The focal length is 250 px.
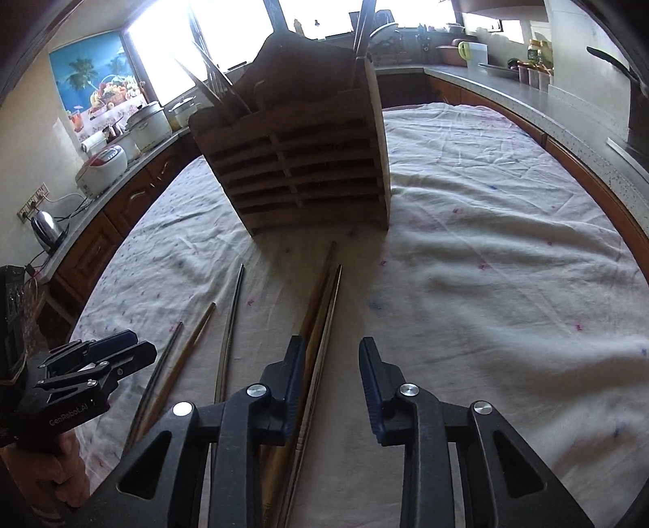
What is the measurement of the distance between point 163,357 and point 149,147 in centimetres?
163.6

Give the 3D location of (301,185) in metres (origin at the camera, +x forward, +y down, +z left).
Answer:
(0.189, -0.074, 0.022)

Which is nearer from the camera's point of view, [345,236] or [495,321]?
[495,321]

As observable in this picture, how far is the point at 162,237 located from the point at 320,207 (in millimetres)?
265

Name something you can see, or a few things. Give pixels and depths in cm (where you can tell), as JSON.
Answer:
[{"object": "wooden slatted utensil holder", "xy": [299, 163], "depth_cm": 17.2}, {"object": "kettle", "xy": [46, 227]}]

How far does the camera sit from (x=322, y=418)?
0.122 meters

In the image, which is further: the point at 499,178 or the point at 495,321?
the point at 499,178

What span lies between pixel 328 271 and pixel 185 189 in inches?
15.96

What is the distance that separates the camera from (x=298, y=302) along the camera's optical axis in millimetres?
177

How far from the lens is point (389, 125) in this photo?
0.363m

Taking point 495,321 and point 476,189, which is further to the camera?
point 476,189

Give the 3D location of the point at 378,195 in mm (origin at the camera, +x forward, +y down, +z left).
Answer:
(181, -63, -37)

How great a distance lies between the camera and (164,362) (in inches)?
6.62

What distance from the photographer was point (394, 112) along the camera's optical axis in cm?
40.9

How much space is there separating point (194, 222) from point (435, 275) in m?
0.307

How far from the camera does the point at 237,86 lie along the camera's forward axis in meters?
0.170

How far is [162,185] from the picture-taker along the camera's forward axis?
1.064 meters

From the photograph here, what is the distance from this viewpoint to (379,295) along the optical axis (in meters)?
0.164
